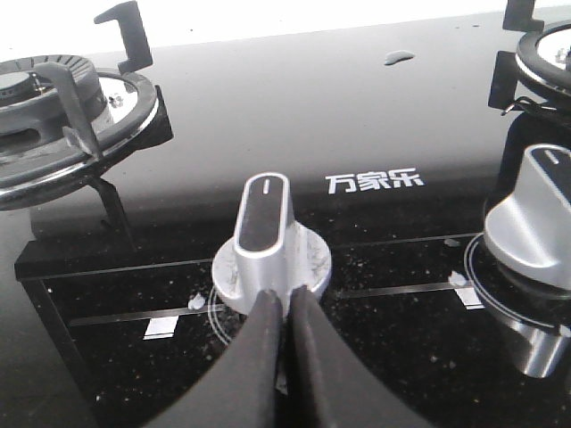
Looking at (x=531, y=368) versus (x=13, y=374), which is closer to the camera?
(x=531, y=368)

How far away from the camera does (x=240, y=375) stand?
73 millimetres

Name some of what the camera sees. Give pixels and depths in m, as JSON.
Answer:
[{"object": "silver control knob", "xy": [267, 236], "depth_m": 0.142}]

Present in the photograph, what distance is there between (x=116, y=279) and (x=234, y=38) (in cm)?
41.8

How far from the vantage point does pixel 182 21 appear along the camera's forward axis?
21.18 inches

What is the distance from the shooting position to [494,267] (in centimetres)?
17.3

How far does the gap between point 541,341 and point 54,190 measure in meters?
0.25

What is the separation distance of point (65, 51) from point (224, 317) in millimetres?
471

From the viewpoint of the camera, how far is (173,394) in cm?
14.6

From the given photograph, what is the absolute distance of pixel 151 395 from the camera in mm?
147

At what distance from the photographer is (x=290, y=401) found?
10.0 cm

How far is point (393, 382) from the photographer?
14.1cm

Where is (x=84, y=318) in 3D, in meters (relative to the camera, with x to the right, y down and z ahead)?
(-0.081, 0.049, 0.177)

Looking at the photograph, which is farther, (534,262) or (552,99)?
(552,99)

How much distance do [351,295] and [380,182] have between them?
79 millimetres

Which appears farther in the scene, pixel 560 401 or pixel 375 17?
pixel 375 17

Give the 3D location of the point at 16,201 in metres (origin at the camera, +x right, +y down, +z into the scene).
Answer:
(-0.155, 0.003, 0.255)

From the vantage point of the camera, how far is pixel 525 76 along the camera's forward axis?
1.022ft
